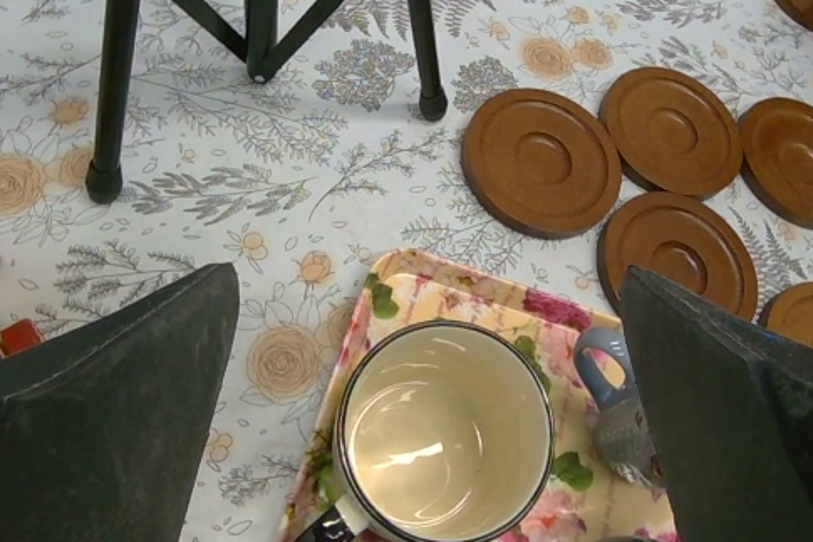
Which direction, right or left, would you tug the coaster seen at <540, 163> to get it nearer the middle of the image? Left
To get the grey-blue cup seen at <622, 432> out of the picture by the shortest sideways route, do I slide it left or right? Right
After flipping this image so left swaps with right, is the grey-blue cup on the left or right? Left
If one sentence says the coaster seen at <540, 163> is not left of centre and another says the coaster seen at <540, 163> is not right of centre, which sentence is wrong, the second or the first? The second
